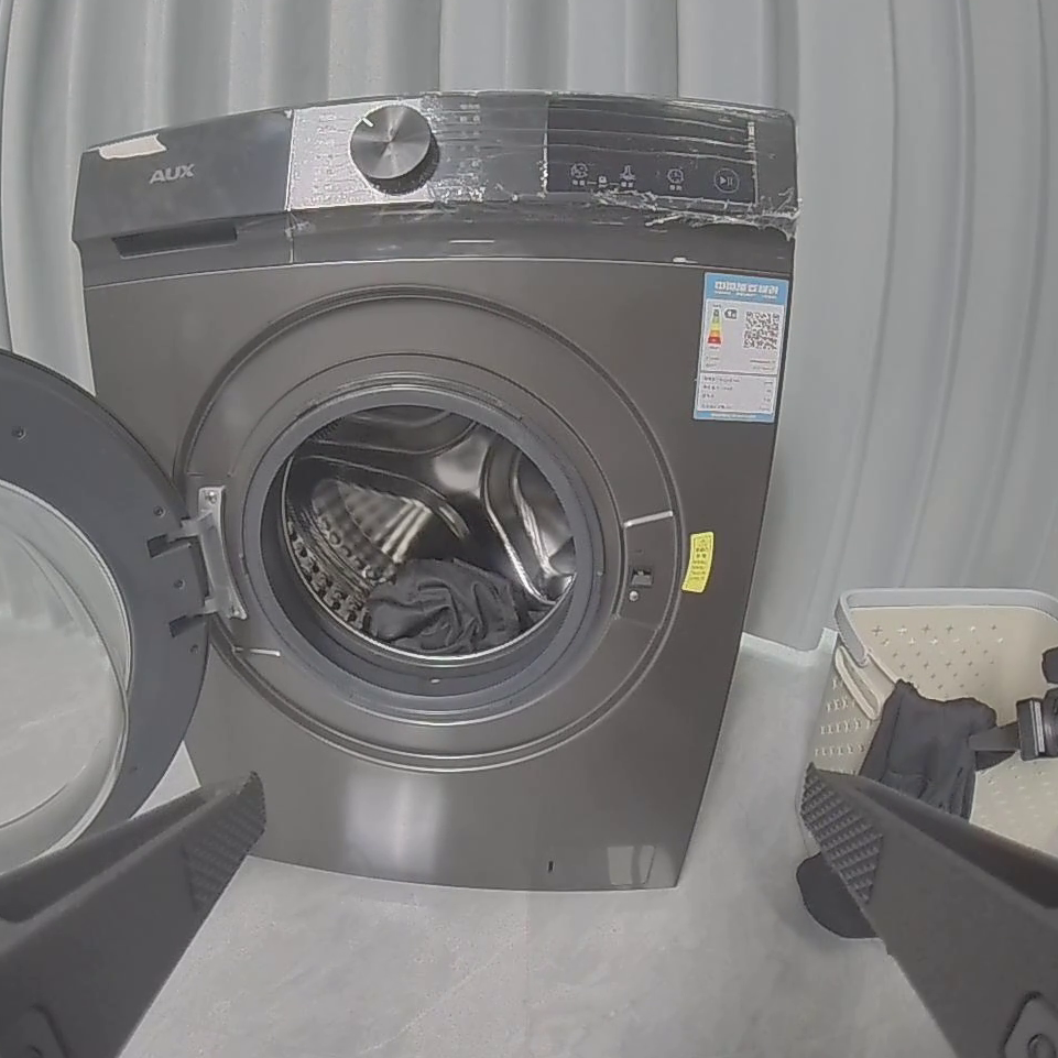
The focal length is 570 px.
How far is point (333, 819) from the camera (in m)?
0.599
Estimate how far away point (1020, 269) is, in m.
0.843
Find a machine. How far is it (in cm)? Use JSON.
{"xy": [393, 523], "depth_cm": 71.6}
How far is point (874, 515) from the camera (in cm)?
104.5
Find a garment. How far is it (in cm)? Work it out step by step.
Position in the image: (437, 604)
Edge pixels: (367, 607), (516, 607)
Size in the image = 516 - 367 = 149 px
True size ≈ 17.2 cm
Depth = focal length × true size / size in the image = 570 × 17.2 / 149 = 65.8 cm
